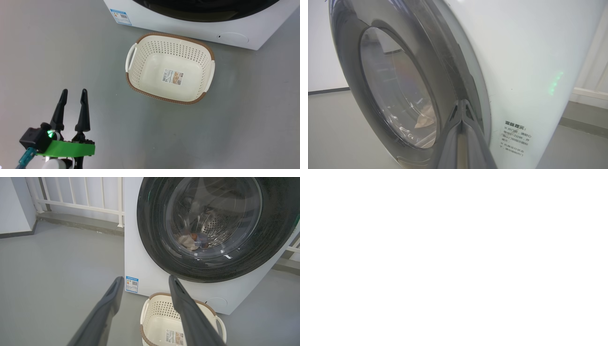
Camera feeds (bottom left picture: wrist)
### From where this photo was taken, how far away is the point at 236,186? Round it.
Approximately 0.31 metres.

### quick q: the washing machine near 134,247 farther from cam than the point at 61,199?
Nope

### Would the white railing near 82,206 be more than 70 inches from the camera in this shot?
Nope

